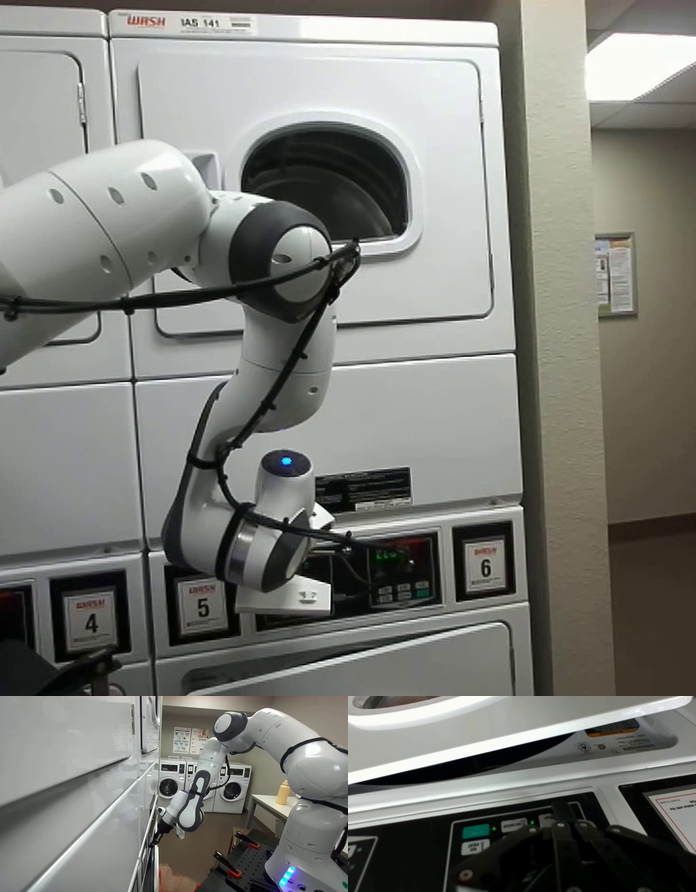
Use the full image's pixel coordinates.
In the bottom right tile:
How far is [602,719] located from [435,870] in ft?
0.674

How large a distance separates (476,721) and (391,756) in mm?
101

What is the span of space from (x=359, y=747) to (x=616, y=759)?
30.9 cm

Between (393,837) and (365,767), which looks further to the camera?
(365,767)

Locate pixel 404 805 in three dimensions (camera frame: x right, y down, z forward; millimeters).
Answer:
(-122, 12, 204)

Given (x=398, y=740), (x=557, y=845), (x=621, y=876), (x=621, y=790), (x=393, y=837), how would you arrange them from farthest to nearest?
1. (x=398, y=740)
2. (x=621, y=790)
3. (x=393, y=837)
4. (x=557, y=845)
5. (x=621, y=876)

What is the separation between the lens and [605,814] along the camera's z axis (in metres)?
0.187

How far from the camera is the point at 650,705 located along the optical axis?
0.651 feet

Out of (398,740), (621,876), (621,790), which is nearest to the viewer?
(621,876)

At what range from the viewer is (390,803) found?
0.205 m

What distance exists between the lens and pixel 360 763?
0.715ft

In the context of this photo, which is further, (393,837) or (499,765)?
(499,765)

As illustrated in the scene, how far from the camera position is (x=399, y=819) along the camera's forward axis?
19.4cm

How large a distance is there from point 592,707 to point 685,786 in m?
0.124

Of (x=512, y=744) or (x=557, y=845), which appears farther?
(x=512, y=744)

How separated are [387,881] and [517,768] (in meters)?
0.174

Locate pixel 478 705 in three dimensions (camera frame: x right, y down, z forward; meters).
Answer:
(-0.060, -0.118, 0.264)

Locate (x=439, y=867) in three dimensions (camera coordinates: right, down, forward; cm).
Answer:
(-6.7, 5.8, 15.9)

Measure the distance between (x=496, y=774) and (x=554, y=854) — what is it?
146 millimetres

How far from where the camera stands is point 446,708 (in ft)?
0.873

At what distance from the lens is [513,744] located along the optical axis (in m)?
0.207

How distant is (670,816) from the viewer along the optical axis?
0.596 ft

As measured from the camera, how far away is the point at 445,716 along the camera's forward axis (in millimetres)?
262
